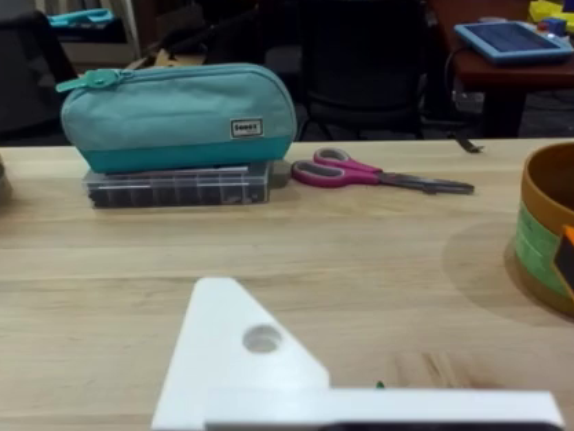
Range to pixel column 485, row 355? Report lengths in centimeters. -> 36 centimeters
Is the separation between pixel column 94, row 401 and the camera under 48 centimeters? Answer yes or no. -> yes
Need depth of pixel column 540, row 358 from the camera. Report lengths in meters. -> 0.36 meters
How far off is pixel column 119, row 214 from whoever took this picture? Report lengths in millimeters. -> 546 millimeters
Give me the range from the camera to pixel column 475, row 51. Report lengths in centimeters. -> 138 centimeters
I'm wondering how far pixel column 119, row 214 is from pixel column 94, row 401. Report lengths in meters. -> 0.24 meters
